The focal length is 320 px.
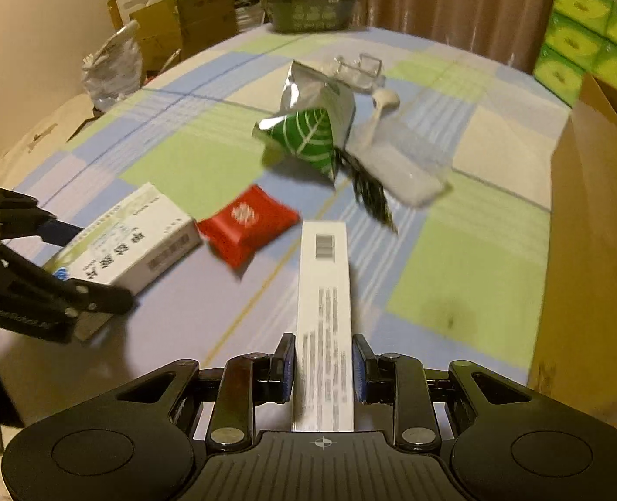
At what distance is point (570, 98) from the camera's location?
39.3 centimetres

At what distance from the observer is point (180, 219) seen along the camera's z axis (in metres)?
0.216

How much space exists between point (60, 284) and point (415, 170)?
0.936 feet

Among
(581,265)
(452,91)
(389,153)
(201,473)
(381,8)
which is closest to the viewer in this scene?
(201,473)

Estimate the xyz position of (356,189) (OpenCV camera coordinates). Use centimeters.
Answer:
(4.0, -5.0, 26.5)

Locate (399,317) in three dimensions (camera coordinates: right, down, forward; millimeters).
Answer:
(56, 41, 194)

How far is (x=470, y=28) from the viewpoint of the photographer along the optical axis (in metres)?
1.029

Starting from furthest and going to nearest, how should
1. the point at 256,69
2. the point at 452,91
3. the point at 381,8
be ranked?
the point at 381,8 > the point at 256,69 > the point at 452,91

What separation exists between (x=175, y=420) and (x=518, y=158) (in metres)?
0.380

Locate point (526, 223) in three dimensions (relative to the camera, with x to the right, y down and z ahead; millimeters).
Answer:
(191, -25, 240)

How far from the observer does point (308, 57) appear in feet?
1.532

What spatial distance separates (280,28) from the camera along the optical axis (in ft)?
1.817

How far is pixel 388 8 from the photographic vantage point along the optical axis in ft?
3.690

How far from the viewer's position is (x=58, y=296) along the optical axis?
0.131 m

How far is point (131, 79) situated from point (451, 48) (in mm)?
996

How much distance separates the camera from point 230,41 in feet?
1.802

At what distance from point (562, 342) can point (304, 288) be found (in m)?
0.143

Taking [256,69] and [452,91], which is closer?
[452,91]

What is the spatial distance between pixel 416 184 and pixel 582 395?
216 mm

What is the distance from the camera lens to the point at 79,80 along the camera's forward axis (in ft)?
3.750

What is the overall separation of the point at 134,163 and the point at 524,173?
416 millimetres

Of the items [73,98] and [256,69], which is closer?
[256,69]
